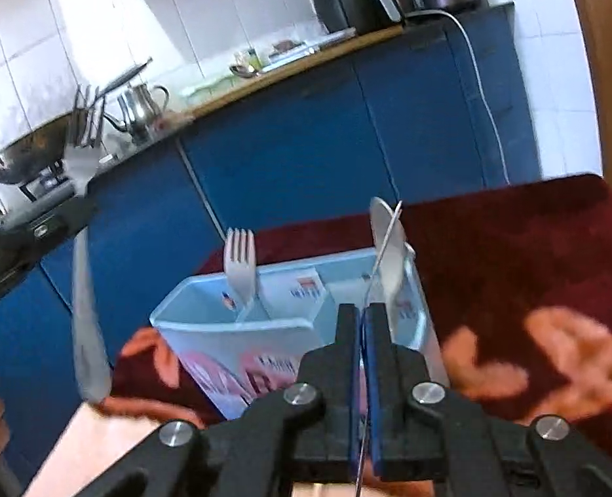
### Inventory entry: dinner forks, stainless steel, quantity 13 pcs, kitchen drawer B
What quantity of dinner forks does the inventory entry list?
13 pcs

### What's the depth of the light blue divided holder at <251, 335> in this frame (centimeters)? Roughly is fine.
The estimated depth of the light blue divided holder at <251, 335> from the camera is 23 cm.

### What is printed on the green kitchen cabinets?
The kitchen cabinets are blue, not green, and they look plain with no print on them.

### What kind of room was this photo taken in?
It was taken in a kitchen, with a countertop and a tiled wall in the background.

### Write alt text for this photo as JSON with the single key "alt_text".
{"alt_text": "A black gripper in front of a light blue cutlery holder on a dark red patterned cloth, with forks in view."}

